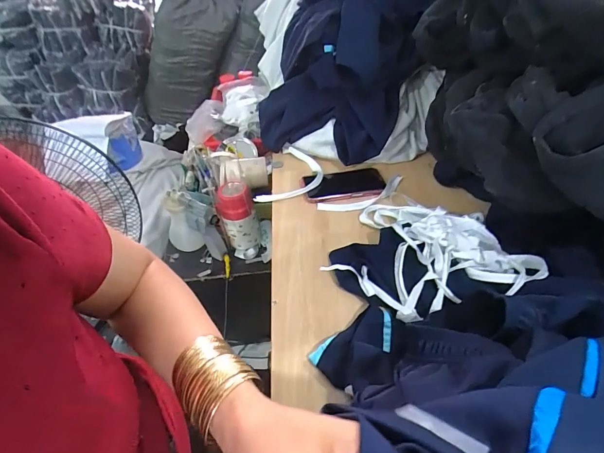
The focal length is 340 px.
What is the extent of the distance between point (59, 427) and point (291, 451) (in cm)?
11.5

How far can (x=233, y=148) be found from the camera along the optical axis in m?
1.14

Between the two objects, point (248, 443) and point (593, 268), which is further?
point (593, 268)

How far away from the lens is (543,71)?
1.417 feet

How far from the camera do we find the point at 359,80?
0.67m

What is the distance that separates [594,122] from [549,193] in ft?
0.30

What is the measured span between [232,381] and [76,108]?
2.57 m

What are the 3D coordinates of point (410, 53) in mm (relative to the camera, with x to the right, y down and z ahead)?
(214, -343, 680)

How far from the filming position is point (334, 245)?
1.909 feet

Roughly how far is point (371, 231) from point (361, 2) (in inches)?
17.99

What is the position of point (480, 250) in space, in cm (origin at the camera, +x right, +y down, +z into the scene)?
(26.8, 3.6, 51.8)

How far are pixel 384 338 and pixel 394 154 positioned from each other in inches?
16.31

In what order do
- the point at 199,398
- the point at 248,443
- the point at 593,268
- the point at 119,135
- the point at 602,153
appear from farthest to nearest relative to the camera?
1. the point at 119,135
2. the point at 593,268
3. the point at 602,153
4. the point at 199,398
5. the point at 248,443

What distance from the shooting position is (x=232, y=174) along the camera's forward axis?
3.341 feet

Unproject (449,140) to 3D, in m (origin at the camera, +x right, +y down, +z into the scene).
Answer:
(0.246, -0.144, 0.575)

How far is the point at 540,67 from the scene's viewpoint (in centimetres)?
43.5

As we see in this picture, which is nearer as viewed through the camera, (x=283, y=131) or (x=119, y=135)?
(x=283, y=131)

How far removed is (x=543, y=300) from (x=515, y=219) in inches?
8.20

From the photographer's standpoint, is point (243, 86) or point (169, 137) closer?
point (243, 86)

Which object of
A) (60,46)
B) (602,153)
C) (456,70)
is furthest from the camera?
(60,46)

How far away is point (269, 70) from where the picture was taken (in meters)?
0.94

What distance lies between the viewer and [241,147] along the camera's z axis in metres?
1.18

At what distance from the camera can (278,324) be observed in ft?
1.62
